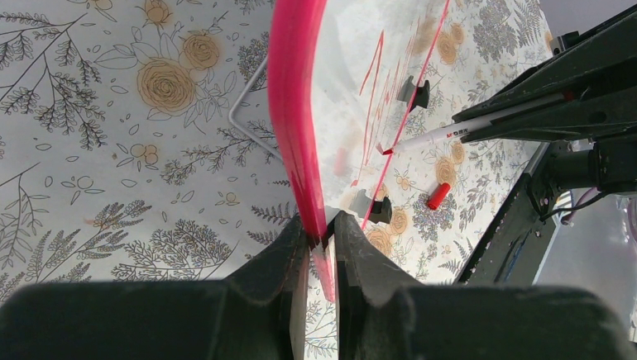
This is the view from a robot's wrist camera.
pixel <354, 116> observed depth (cm): 13.6
pixel <572, 203> observed depth (cm): 63.2
pixel <281, 164> observed depth (cm): 30.4
pixel <618, 80> observed depth (cm): 19.0
pixel <81, 245> observed depth (cm): 21.9
pixel <244, 185> observed depth (cm): 28.3
depth reading for pixel <104, 258> (cm): 22.6
